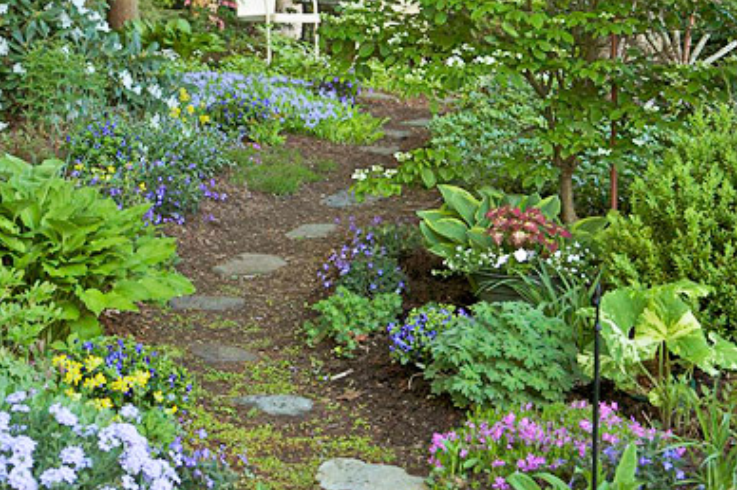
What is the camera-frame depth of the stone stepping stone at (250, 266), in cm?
576.6
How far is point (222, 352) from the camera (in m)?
4.70
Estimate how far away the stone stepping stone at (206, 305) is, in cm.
524.2
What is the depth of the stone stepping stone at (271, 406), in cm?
423.0
